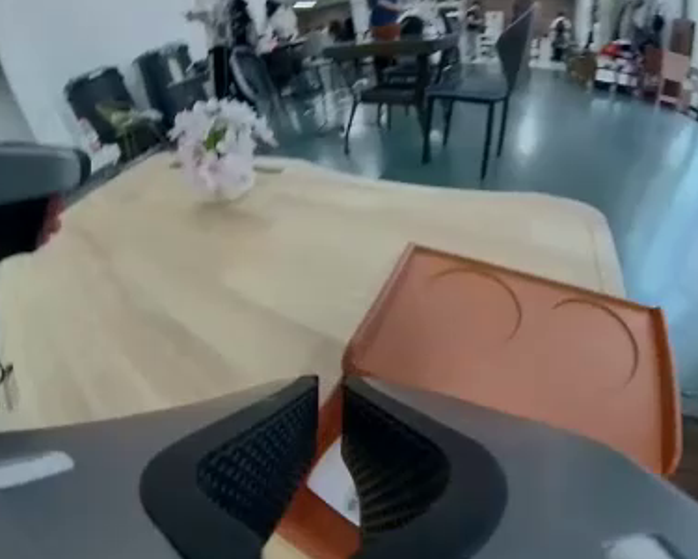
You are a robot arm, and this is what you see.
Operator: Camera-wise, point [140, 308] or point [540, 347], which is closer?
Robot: Point [540, 347].
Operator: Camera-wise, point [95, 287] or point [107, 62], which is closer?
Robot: Point [95, 287].
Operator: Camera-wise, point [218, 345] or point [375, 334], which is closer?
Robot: Point [375, 334].
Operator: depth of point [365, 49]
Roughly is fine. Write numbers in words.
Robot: One hundred ten centimetres.
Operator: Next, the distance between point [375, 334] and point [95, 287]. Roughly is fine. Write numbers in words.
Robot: Fifty centimetres.
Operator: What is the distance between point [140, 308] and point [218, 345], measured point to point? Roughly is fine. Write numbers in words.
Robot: Sixteen centimetres.
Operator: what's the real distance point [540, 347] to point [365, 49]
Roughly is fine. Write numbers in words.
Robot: One hundred forty-eight centimetres.
